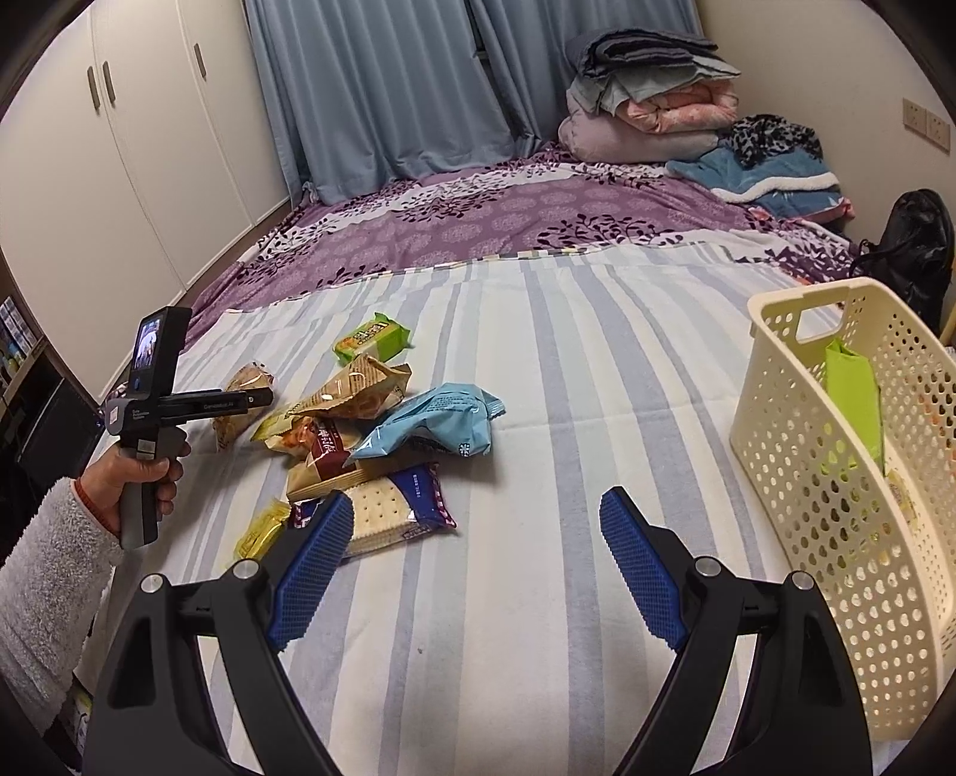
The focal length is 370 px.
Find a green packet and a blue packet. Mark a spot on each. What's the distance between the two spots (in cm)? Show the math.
Green packet: pixel (380, 338), depth ≈ 35.8 cm
Blue packet: pixel (453, 416), depth ≈ 22.2 cm
Offset in the image plane ≈ 10.8 cm
Depth offset = 35.8 - 22.2 = 13.6 cm
Straight-line distance = √(offset in the image plane² + depth offset²) = √(10.8² + 13.6²) = 17.4 cm
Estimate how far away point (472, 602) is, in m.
0.184
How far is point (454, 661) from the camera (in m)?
0.159
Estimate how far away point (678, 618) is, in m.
0.061
